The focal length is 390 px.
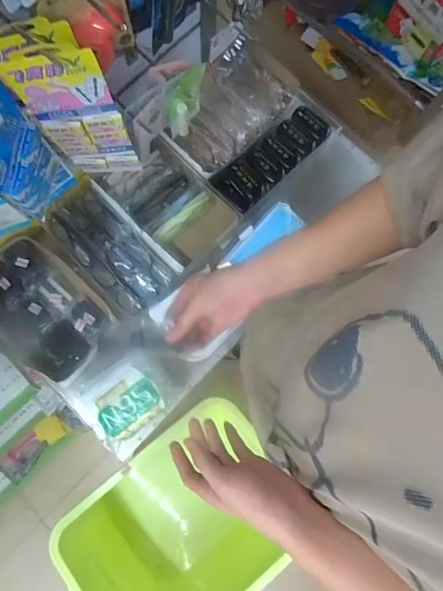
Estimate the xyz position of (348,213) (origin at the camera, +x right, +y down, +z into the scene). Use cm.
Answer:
(14.5, -9.4, 44.7)

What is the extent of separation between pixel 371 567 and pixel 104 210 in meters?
0.690

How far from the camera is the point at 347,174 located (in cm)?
84.9

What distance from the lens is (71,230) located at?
2.432ft

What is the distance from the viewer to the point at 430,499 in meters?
0.263

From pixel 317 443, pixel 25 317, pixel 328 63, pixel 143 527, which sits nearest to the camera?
pixel 317 443

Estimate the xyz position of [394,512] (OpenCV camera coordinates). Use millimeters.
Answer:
(127, 159, 296)

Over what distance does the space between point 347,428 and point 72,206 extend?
65.7 cm

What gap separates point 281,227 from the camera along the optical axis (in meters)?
0.745

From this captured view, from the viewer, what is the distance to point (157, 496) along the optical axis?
1.161m

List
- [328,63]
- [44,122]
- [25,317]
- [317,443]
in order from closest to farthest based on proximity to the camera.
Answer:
1. [317,443]
2. [44,122]
3. [25,317]
4. [328,63]

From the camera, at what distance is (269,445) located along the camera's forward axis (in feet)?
1.722

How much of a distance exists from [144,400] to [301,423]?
331mm

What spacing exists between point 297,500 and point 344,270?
0.839ft

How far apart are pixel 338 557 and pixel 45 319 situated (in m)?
0.619

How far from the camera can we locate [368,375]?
315mm

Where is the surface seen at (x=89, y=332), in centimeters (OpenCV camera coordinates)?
(-25.6, 7.1, 74.9)

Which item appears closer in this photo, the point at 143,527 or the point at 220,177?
the point at 220,177

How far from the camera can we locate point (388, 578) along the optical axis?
352 millimetres

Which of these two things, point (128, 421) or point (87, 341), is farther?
point (87, 341)

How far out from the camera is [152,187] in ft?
2.530

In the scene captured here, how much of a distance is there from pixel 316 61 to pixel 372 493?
179.6cm

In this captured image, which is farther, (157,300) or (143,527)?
(143,527)
